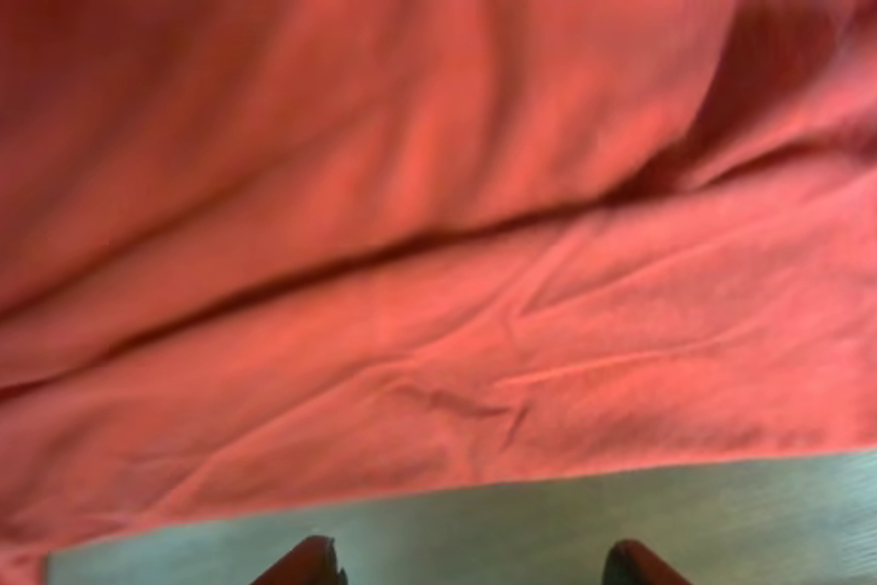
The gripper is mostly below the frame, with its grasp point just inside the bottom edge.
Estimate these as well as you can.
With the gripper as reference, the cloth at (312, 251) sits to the left.
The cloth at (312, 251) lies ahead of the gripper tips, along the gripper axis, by 148 mm.
